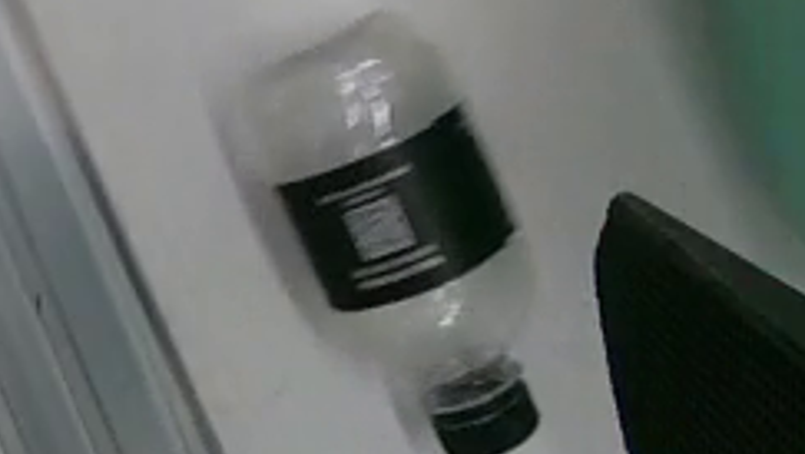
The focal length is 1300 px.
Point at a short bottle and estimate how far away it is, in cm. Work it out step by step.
Pixel: (382, 180)
Opposite edges: (321, 283), (506, 204)
Apparent size = sqrt((506 - 321)^2 + (283 - 204)^2) = 201 px
Real size ≈ 5.9 cm
Distance = focal length * real size / apparent size = 1300 * 5.9 / 201 = 38.2 cm
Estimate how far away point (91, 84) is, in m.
0.43
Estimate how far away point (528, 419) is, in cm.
39.2
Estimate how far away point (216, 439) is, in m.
0.43
